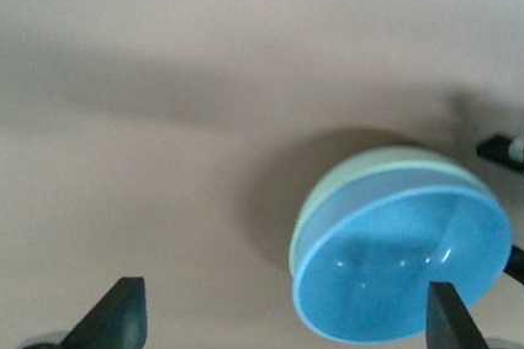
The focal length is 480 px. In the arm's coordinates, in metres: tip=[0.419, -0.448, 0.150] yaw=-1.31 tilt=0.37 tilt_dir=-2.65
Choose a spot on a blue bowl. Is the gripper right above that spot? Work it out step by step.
Blue bowl: pixel (401, 268)
Going straight down, the gripper lands at: (278, 119)
Gap right in the image ≈ 0.079 m
Gap up in the image ≈ -0.105 m
Image right, in the arm's axes = (cos(yaw), sin(yaw)) = (cos(-1.31), sin(-1.31)) = (0.258, -0.966)
Image up, in the arm's axes = (-sin(yaw), cos(yaw)) = (0.966, 0.258)
Move = gap right × image right + gap up × image up = 0.079 × (0.258, -0.966) + (-0.105) × (0.966, 0.258) = (-0.081, -0.103) m
Target = tip + move = (0.419, -0.448) + (-0.081, -0.103) = (0.338, -0.551) m
Distance to move = √((-0.081)² + (-0.103)²) = 0.131 m
Lined up (within 0.02 m)? 0.131 ≥ 0.02, so no
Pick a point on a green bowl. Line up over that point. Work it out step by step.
Green bowl: pixel (316, 194)
Going straight down, the gripper lands at: (278, 119)
Gap right in the image ≈ 0.019 m
Gap up in the image ≈ -0.027 m
Image right, in the arm's axes = (cos(yaw), sin(yaw)) = (cos(-1.31), sin(-1.31)) = (0.258, -0.966)
Image up, in the arm's axes = (-sin(yaw), cos(yaw)) = (0.966, 0.258)
Move = gap right × image right + gap up × image up = 0.019 × (0.258, -0.966) + (-0.027) × (0.966, 0.258) = (-0.021, -0.025) m
Target = tip + move = (0.419, -0.448) + (-0.021, -0.025) = (0.398, -0.473) m
Distance to move = √((-0.021)² + (-0.025)²) = 0.033 m
Already lined up (within 0.02 m)? 0.033 ≥ 0.02, so no
